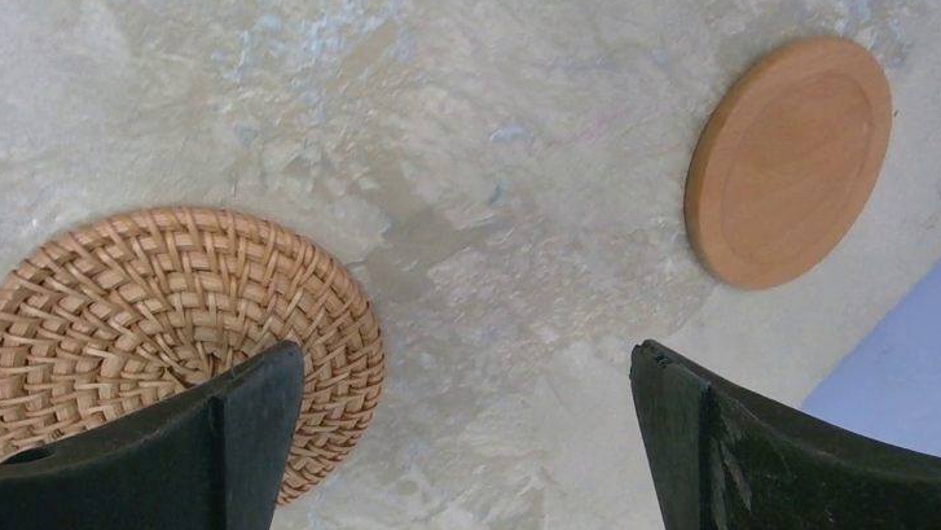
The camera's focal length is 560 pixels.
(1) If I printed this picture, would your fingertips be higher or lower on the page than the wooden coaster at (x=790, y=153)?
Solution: Lower.
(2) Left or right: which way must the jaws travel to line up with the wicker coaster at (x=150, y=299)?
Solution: Left.
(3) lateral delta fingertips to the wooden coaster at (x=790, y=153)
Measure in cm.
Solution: Right by 11.2 cm.
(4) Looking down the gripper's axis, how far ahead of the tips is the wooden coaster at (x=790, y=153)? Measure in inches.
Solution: Approx. 3.0 in.
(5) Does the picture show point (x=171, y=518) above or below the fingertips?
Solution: Below.
